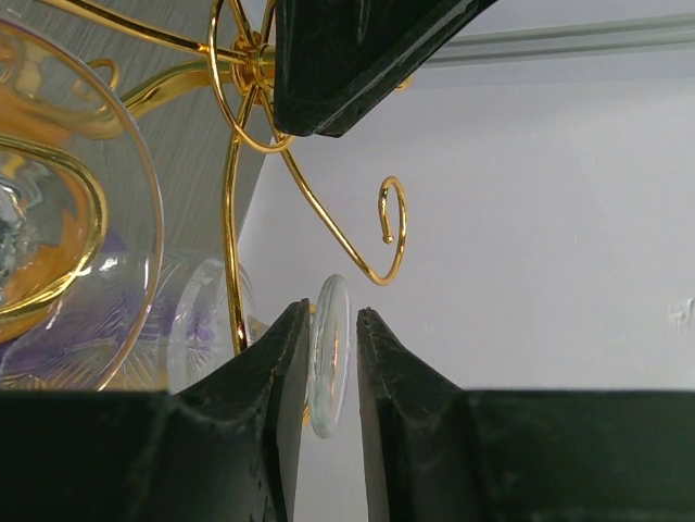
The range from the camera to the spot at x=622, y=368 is 19.3 in.
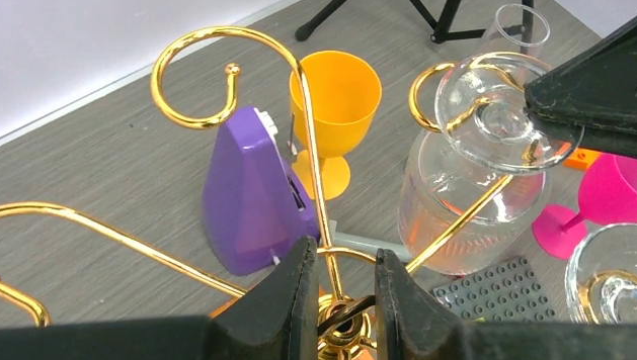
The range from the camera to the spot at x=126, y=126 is 21.9 in.
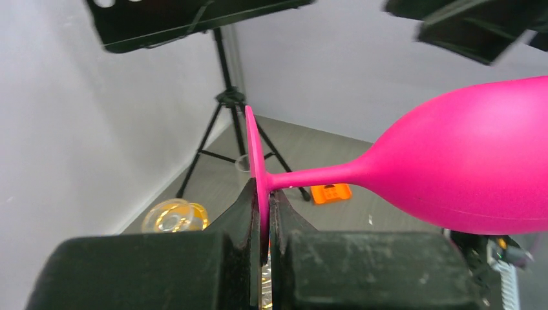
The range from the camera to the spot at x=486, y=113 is 4.6 in.
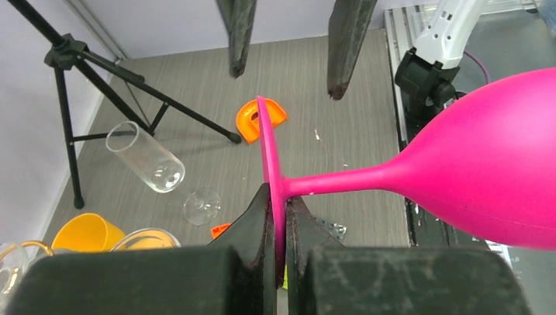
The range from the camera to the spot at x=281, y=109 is 27.5 in.
